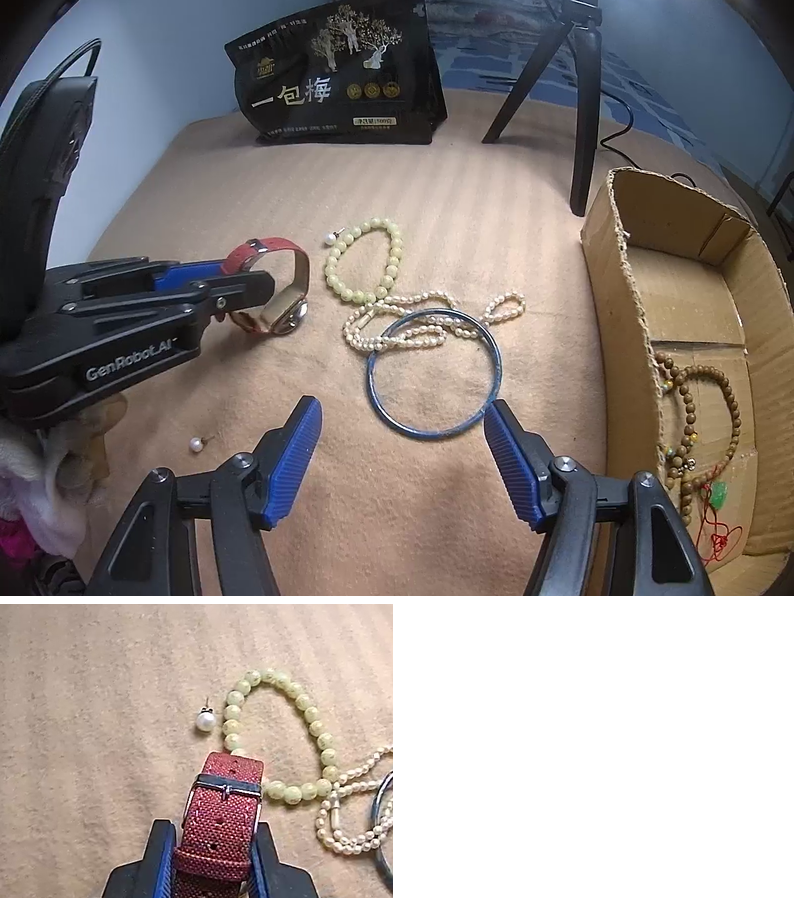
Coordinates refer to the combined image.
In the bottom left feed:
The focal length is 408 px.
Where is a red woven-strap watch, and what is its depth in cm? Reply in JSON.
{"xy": [213, 855], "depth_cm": 10.3}
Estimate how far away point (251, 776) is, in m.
0.119
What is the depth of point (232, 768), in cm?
12.2
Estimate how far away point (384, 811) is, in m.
0.171
